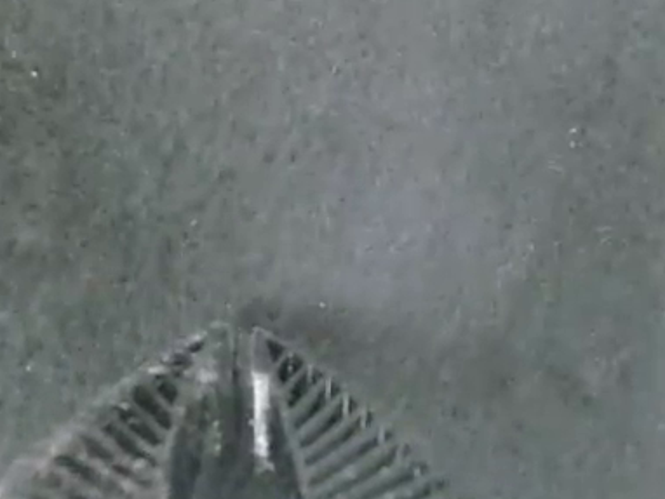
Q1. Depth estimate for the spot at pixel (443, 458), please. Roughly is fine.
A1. 15 cm

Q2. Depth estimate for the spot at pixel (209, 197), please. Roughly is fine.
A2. 13 cm

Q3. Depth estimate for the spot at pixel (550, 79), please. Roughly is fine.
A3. 16 cm

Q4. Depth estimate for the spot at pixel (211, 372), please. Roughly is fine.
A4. 12 cm

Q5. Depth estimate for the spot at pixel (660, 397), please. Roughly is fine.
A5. 17 cm

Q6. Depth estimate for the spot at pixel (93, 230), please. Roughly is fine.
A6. 13 cm

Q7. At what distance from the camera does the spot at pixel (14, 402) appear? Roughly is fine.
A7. 12 cm

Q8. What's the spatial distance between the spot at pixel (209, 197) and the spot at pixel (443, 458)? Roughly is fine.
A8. 7 cm

